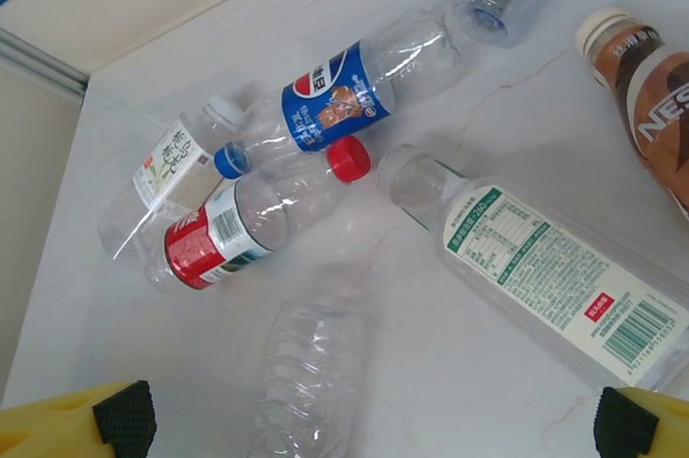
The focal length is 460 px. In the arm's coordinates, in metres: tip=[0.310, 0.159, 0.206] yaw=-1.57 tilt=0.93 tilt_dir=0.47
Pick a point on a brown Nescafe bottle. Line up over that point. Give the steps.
Brown Nescafe bottle: at (683, 118)
Where the gripper would land: (554, 403)
Offset right in the picture ≈ 0.081 m
Offset up in the picture ≈ 0.122 m
Picture right, in the arm's axes = (cos(yaw), sin(yaw)) = (cos(-1.57), sin(-1.57)) = (0.001, -1.000)
Picture up, in the arm's axes = (-sin(yaw), cos(yaw)) = (1.000, 0.001)
Move = offset right × picture right + offset up × picture up = 0.081 × (0.001, -1.000) + 0.122 × (1.000, 0.001) = (0.122, -0.081) m
Target = tip + move = (0.310, 0.159) + (0.122, -0.081) = (0.432, 0.078) m
Distance to move = √(0.122² + (-0.081)²) = 0.146 m
Already lined up (within 0.02 m)? 0.146 ≥ 0.02, so no
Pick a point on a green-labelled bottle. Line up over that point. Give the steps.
Green-labelled bottle: at (556, 280)
Where the gripper would land: (554, 403)
Offset right in the picture ≈ 0.019 m
Offset up in the picture ≈ 0.053 m
Picture right, in the arm's axes = (cos(yaw), sin(yaw)) = (cos(-1.57), sin(-1.57)) = (0.001, -1.000)
Picture up, in the arm's axes = (-sin(yaw), cos(yaw)) = (1.000, 0.001)
Move = offset right × picture right + offset up × picture up = 0.019 × (0.001, -1.000) + 0.053 × (1.000, 0.001) = (0.053, -0.019) m
Target = tip + move = (0.310, 0.159) + (0.053, -0.019) = (0.363, 0.140) m
Distance to move = √(0.053² + (-0.019)²) = 0.056 m
Already lined up (within 0.02 m)? 0.056 ≥ 0.02, so no
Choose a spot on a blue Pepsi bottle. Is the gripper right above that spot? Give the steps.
Blue Pepsi bottle: at (349, 82)
Where the gripper would land: (554, 403)
Offset right in the picture ≈ -0.105 m
Offset up in the picture ≈ 0.220 m
Picture right, in the arm's axes = (cos(yaw), sin(yaw)) = (cos(-1.57), sin(-1.57)) = (0.001, -1.000)
Picture up, in the arm's axes = (-sin(yaw), cos(yaw)) = (1.000, 0.001)
Move = offset right × picture right + offset up × picture up = -0.105 × (0.001, -1.000) + 0.220 × (1.000, 0.001) = (0.220, 0.105) m
Target = tip + move = (0.310, 0.159) + (0.220, 0.105) = (0.530, 0.264) m
Distance to move = √(0.220² + 0.105²) = 0.244 m
Lined up (within 0.02 m)? 0.244 ≥ 0.02, so no
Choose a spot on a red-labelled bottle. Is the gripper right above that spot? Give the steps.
Red-labelled bottle: at (221, 238)
Where the gripper would land: (554, 403)
Offset right in the picture ≈ -0.226 m
Offset up in the picture ≈ 0.122 m
Picture right, in the arm's axes = (cos(yaw), sin(yaw)) = (cos(-1.57), sin(-1.57)) = (0.001, -1.000)
Picture up, in the arm's axes = (-sin(yaw), cos(yaw)) = (1.000, 0.001)
Move = offset right × picture right + offset up × picture up = -0.226 × (0.001, -1.000) + 0.122 × (1.000, 0.001) = (0.122, 0.226) m
Target = tip + move = (0.310, 0.159) + (0.122, 0.226) = (0.432, 0.385) m
Distance to move = √(0.122² + 0.226²) = 0.257 m
Lined up (within 0.02 m)? 0.257 ≥ 0.02, so no
